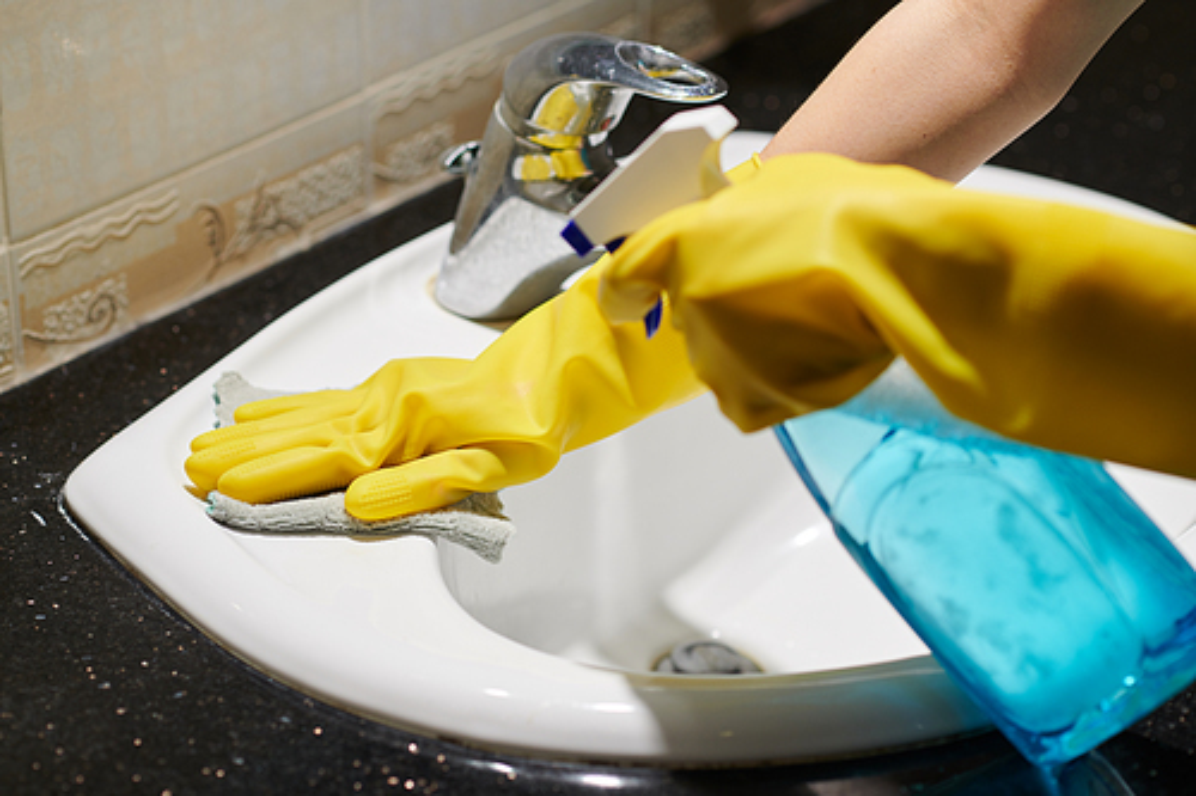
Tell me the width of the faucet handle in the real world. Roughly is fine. 5cm
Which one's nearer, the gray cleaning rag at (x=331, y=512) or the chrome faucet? the gray cleaning rag
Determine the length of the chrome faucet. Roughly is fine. 17cm
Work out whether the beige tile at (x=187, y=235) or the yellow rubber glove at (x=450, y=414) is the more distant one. the beige tile
